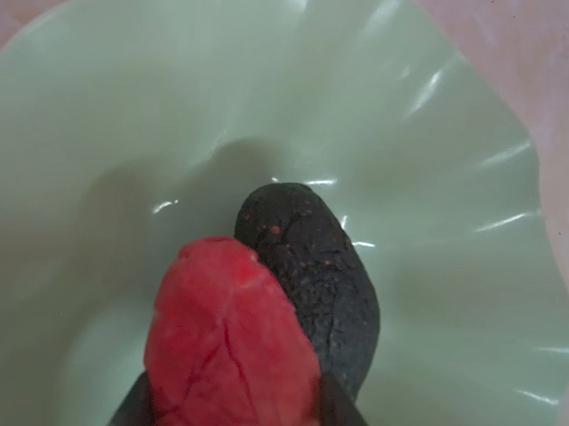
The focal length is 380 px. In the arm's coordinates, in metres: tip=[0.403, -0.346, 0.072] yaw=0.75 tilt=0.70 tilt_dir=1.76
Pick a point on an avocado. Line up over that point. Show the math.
Avocado: at (288, 225)
Where the gripper would land: (234, 396)
Error right in the image ~ 0.028 m
Error up in the image ~ 0.040 m
Image right, in the arm's axes = (cos(yaw), sin(yaw)) = (cos(0.75), sin(0.75)) = (0.732, 0.682)
Image up, in the arm's axes = (-sin(yaw), cos(yaw)) = (-0.682, 0.732)
Move = error right * image right + error up * image up = 0.028 * (0.732, 0.682) + 0.040 * (-0.682, 0.732) = (-0.007, 0.048) m
Goal = tip + move = (0.403, -0.346) + (-0.007, 0.048) = (0.396, -0.298) m
Distance to move = sqrt((-0.007)**2 + 0.048**2) = 0.049 m
Lined up before moving (within 0.02 m)? 0.049 >= 0.02, so no
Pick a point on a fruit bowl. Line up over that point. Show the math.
Fruit bowl: at (239, 74)
Where the gripper would land: (234, 396)
Error right in the image ~ 0.013 m
Error up in the image ~ 0.089 m
Image right, in the arm's axes = (cos(yaw), sin(yaw)) = (cos(0.75), sin(0.75)) = (0.732, 0.682)
Image up, in the arm's axes = (-sin(yaw), cos(yaw)) = (-0.682, 0.732)
Move = error right * image right + error up * image up = 0.013 * (0.732, 0.682) + 0.089 * (-0.682, 0.732) = (-0.051, 0.074) m
Goal = tip + move = (0.403, -0.346) + (-0.051, 0.074) = (0.352, -0.272) m
Distance to move = sqrt((-0.051)**2 + 0.074**2) = 0.090 m
Lined up before moving (within 0.02 m)? 0.090 >= 0.02, so no
